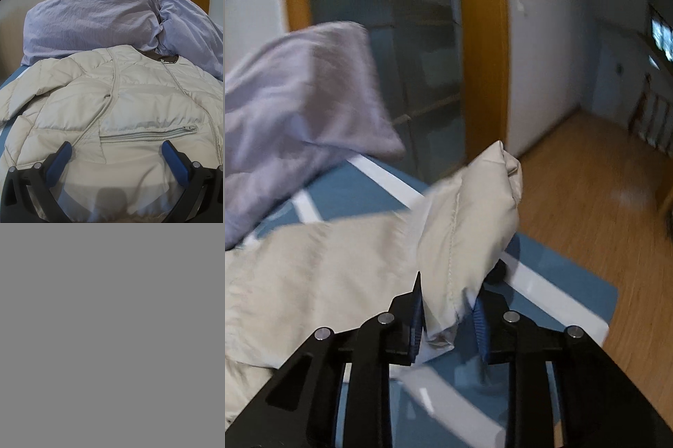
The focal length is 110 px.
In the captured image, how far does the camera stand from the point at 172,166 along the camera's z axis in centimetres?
7.6

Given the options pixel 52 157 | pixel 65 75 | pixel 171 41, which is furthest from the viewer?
pixel 171 41

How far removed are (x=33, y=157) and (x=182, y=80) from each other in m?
0.317

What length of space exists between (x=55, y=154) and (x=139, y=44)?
410 mm

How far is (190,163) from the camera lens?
0.061 m

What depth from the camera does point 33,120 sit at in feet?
0.421

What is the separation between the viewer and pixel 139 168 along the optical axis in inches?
3.44

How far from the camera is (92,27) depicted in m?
0.268

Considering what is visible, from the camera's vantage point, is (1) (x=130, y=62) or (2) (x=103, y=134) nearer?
(2) (x=103, y=134)

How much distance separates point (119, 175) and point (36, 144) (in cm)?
9.5

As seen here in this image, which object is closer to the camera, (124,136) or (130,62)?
(124,136)

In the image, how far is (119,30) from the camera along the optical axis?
286 mm

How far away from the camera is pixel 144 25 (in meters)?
0.284

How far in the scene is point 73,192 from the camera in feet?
0.241

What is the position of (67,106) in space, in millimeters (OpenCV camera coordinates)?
(-59, -7, 135)

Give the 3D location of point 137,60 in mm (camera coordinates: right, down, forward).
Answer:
(69, -141, 265)

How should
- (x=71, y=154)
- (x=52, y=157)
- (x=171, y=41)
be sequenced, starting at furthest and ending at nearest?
(x=171, y=41) → (x=71, y=154) → (x=52, y=157)

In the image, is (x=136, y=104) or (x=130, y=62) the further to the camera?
(x=130, y=62)

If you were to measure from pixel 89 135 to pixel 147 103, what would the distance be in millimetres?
77

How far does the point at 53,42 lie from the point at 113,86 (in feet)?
1.072

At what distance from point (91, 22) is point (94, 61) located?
0.562ft

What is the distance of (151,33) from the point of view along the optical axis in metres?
0.311

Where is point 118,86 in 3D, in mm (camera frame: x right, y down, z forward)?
(12, -40, 172)
